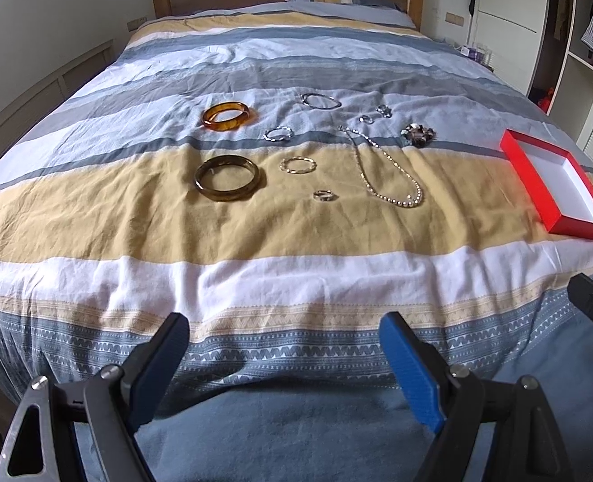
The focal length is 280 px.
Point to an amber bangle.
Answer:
(227,116)

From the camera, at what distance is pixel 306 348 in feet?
0.594

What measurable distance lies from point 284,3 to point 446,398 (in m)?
1.811

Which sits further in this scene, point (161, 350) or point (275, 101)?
point (275, 101)

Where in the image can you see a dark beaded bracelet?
[418, 134]

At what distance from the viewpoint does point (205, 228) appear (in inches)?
10.00

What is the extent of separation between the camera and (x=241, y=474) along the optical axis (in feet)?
0.406

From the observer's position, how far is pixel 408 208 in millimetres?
276

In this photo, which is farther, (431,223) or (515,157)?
(515,157)

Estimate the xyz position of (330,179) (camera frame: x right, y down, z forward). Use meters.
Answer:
(0.038, -0.066, 0.295)

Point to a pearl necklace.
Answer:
(383, 170)

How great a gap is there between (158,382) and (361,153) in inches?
13.04

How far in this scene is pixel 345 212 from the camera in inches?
10.27

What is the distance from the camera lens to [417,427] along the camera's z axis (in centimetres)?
14.7

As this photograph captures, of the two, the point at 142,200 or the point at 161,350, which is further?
the point at 142,200

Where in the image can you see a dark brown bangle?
(227, 178)

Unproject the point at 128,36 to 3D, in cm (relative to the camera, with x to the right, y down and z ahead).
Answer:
(-126.0, -156.7, 136.9)

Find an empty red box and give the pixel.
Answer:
(558, 187)

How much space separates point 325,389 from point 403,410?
0.061 metres

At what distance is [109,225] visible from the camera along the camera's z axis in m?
0.257

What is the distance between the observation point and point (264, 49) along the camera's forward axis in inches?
27.63

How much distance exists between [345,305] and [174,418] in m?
0.157
